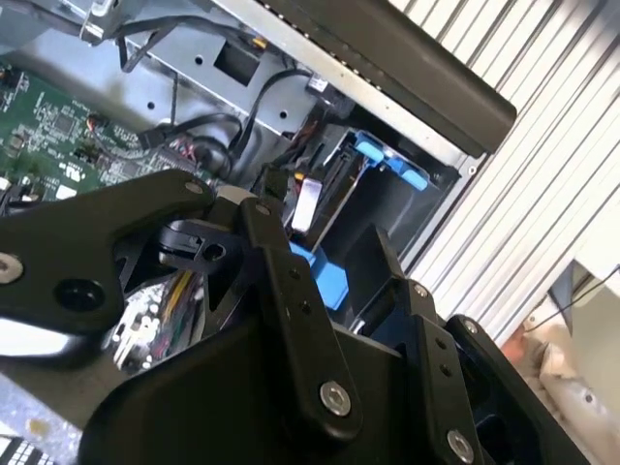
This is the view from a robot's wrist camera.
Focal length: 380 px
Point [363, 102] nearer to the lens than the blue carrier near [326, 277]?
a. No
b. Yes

b

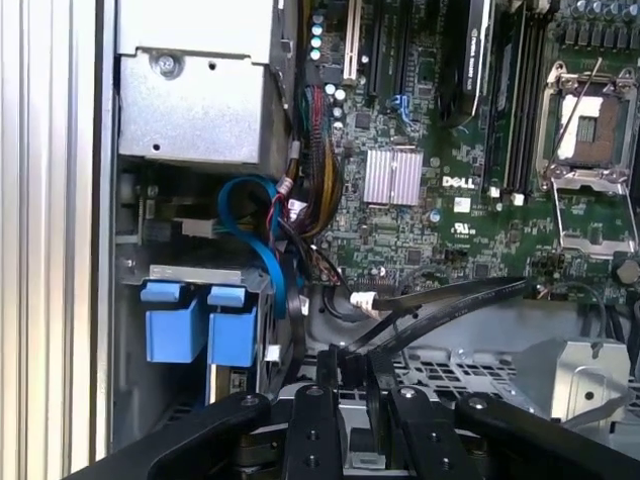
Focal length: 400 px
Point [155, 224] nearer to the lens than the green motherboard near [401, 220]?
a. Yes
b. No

a

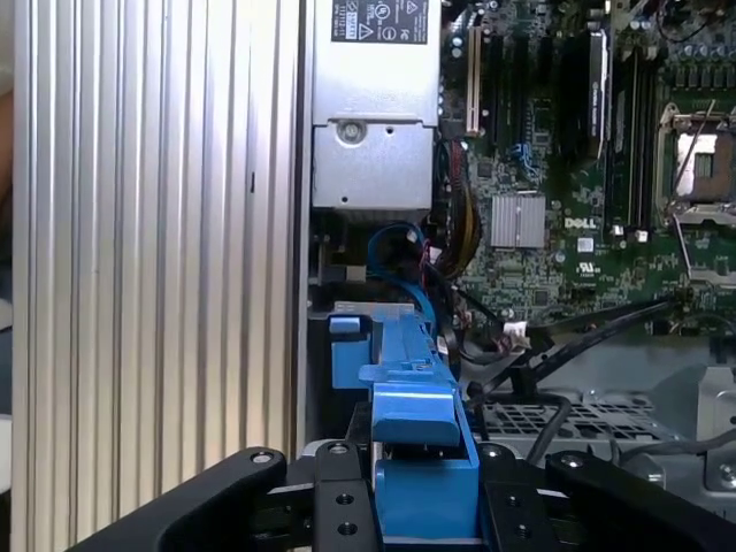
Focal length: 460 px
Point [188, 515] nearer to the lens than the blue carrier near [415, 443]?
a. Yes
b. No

a

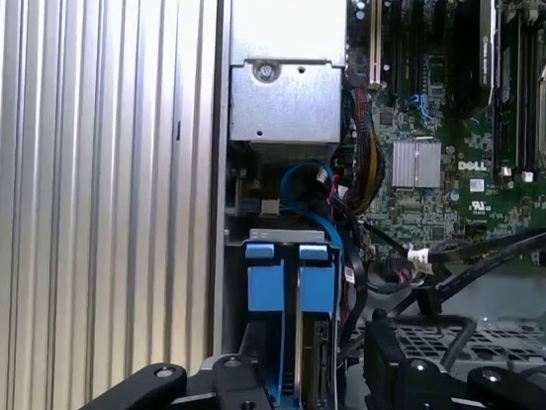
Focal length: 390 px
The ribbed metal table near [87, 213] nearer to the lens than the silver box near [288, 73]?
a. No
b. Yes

a

